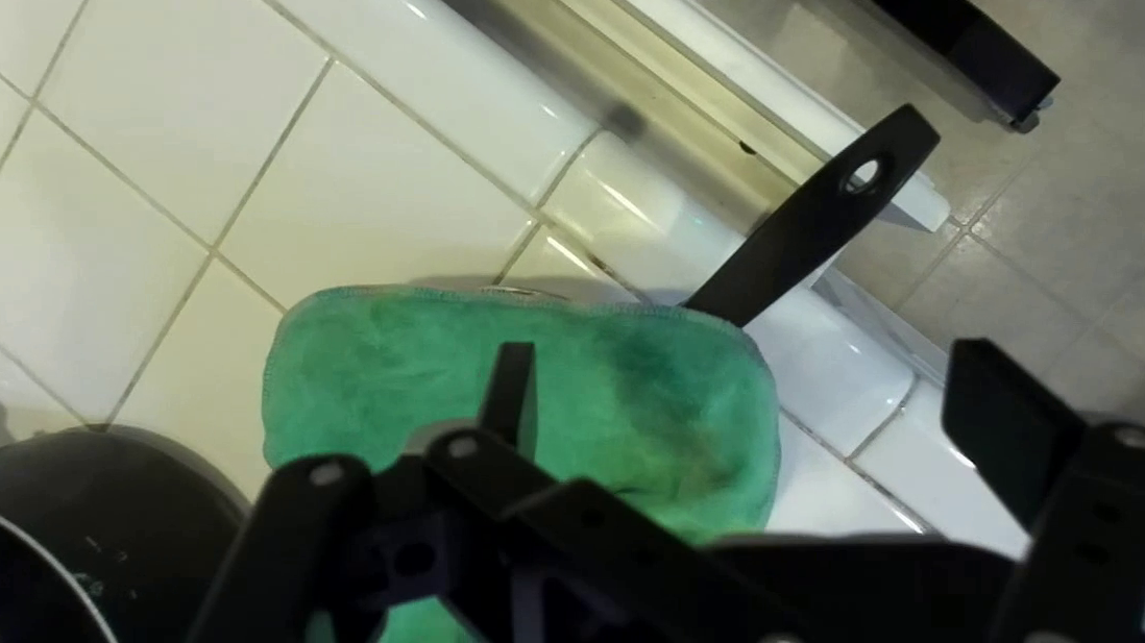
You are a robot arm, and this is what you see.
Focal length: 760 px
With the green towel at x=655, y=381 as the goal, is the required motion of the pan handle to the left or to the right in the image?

left

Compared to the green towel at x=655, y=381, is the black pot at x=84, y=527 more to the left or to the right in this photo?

left

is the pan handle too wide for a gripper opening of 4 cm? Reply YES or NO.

NO.

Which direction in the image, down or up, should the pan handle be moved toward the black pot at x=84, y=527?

down

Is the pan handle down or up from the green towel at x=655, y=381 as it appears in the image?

up

